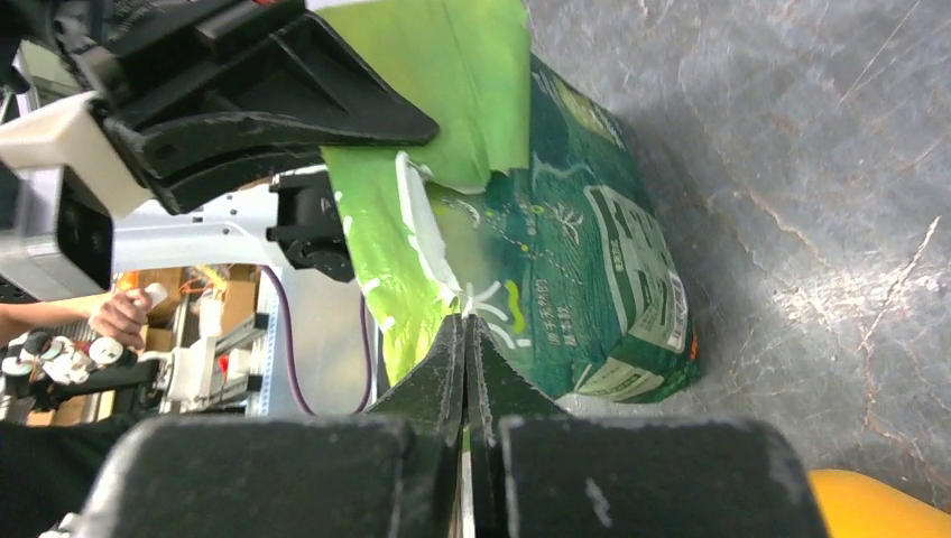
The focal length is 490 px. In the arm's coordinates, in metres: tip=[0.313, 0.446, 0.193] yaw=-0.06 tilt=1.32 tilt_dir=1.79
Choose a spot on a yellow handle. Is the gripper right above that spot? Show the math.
Yellow handle: pixel (869, 510)
Going straight down, the gripper lands at: (582, 346)
Error right in the image ≈ 0.067 m
Error up in the image ≈ -0.060 m
Image right, in the arm's axes = (cos(yaw), sin(yaw)) = (cos(-0.06), sin(-0.06)) = (0.998, -0.060)
Image up, in the arm's axes = (-sin(yaw), cos(yaw)) = (0.060, 0.998)
Move = error right × image right + error up × image up = 0.067 × (0.998, -0.060) + (-0.060) × (0.060, 0.998) = (0.063, -0.064) m
New position = tip + move = (0.313, 0.446) + (0.063, -0.064) = (0.376, 0.382) m
Distance to move = √(0.063² + (-0.064)²) = 0.090 m
Lined up (within 0.02 m)? 0.090 ≥ 0.02, so no
